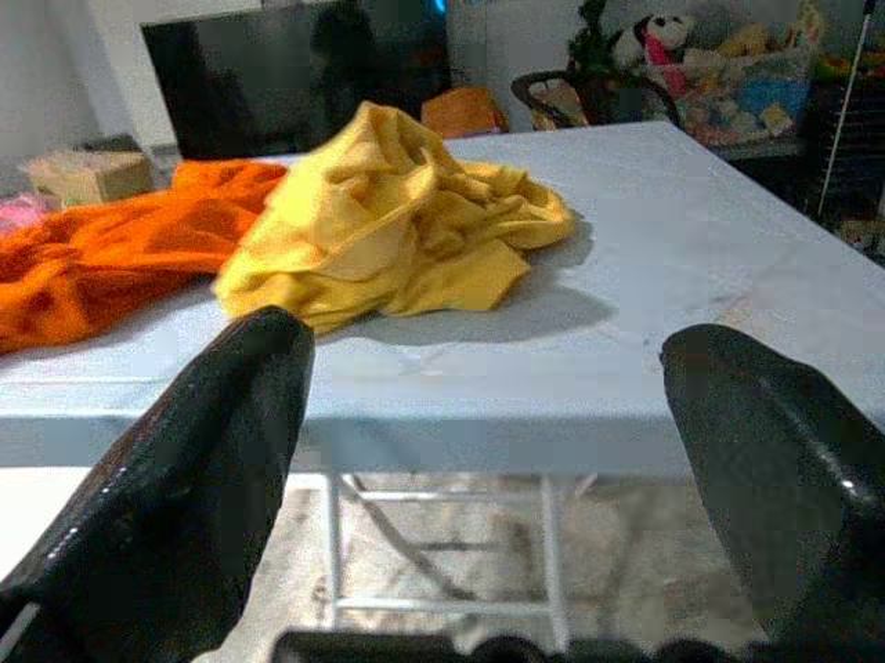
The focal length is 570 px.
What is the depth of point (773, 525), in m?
0.073
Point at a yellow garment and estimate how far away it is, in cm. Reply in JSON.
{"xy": [382, 224], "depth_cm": 32.8}
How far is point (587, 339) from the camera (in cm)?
34.2
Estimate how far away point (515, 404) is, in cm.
29.2
